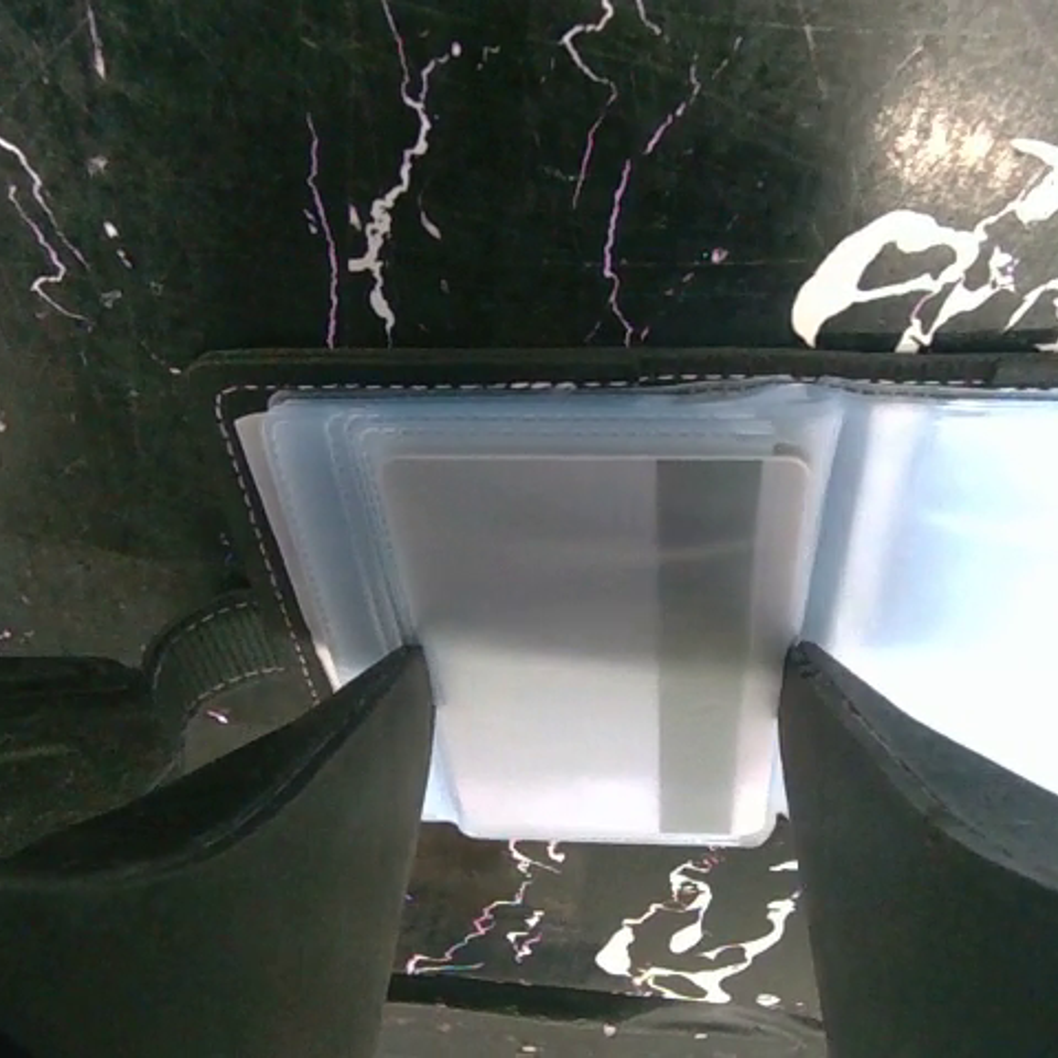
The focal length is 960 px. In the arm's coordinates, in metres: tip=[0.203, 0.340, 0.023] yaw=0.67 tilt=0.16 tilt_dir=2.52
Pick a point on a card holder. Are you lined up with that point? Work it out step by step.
Card holder: at (602, 523)
Where the gripper would land: (602, 658)
Gap right in the image ≈ 0.000 m
Gap up in the image ≈ 0.028 m
Image right, in the arm's axes = (cos(yaw), sin(yaw)) = (cos(0.67), sin(0.67)) = (0.784, 0.621)
Image up, in the arm's axes = (-sin(yaw), cos(yaw)) = (-0.621, 0.784)
Move = gap right × image right + gap up × image up = 0.000 × (0.784, 0.621) + 0.028 × (-0.621, 0.784) = (-0.017, 0.022) m
Goal = tip + move = (0.203, 0.340) + (-0.017, 0.022) = (0.186, 0.362) m
Length of the move = √((-0.017)² + 0.022²) = 0.028 m
Lined up (within 0.02 m)? 0.028 ≥ 0.02, so no
